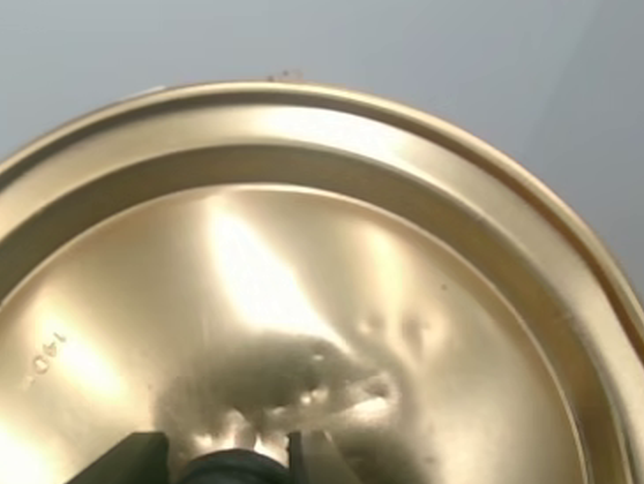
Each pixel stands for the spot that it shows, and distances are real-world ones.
- spatial distance the spot at pixel (142, 122) to the spot at pixel (307, 16): 32.3 cm
- nearest to cam (the spot at pixel (142, 122)|the spot at pixel (616, 251)): The spot at pixel (142, 122)
- depth reading for the lid located at (253, 327): 14.4 cm
- the spot at pixel (112, 2) depth: 40.1 cm
- camera distance difference the spot at pixel (544, 9) vs the spot at pixel (74, 29): 11.7 cm
- point-to-point distance the lid located at (253, 327)–the spot at pixel (74, 29): 31.4 cm
- the spot at pixel (427, 30) depth estimate: 47.9 cm
